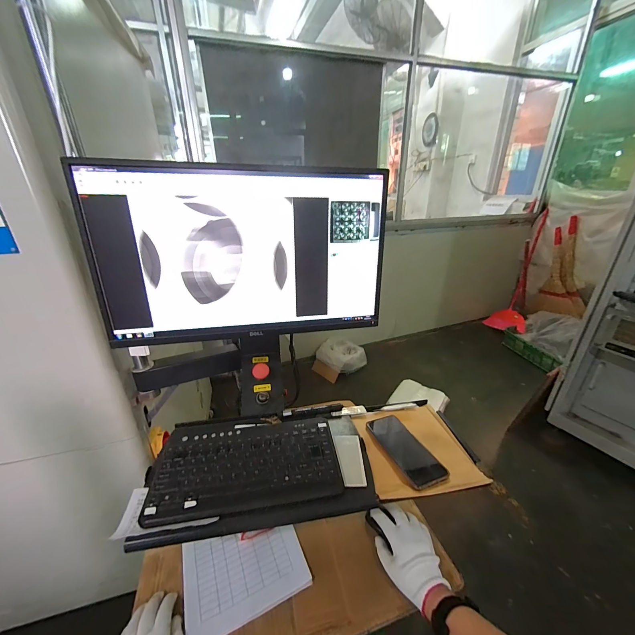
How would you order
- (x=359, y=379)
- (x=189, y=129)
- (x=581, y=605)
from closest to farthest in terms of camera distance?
(x=581, y=605), (x=189, y=129), (x=359, y=379)

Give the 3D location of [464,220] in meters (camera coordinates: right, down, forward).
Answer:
(1.128, -0.748, 2.173)

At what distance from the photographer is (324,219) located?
21.70 inches

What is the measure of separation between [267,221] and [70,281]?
0.40m

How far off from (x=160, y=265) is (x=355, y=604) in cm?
69.5

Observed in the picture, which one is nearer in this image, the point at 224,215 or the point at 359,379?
the point at 224,215

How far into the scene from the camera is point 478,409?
5.997ft

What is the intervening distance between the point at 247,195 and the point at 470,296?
2.47m

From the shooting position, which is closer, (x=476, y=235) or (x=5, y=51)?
(x=5, y=51)

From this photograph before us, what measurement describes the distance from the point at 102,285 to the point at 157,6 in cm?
157.6

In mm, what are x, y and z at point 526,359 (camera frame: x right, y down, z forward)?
(1562, 312, 2105)

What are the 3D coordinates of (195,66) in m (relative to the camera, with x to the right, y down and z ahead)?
(-0.610, -1.248, 1.405)

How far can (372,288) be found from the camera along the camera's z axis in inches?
24.58

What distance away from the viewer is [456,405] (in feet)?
6.14

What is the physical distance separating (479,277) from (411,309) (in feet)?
2.04

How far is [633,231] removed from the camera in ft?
3.58

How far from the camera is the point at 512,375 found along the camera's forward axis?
2008 millimetres

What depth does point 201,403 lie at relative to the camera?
1464 millimetres

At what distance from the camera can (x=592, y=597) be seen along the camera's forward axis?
0.97 metres

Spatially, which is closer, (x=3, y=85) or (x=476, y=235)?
(x=3, y=85)

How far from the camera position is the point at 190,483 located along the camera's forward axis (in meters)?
0.47

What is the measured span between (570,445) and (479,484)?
1.40 m

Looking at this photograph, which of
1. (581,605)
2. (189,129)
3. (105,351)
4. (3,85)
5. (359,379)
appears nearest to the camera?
(3,85)
